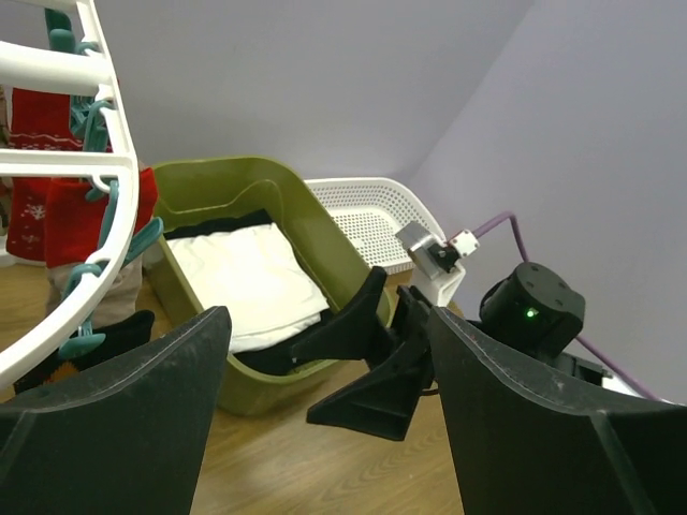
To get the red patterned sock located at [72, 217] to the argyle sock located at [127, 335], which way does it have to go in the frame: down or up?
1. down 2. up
1
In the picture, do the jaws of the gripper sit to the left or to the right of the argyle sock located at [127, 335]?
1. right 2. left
1
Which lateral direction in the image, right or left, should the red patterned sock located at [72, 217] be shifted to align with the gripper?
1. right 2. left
1
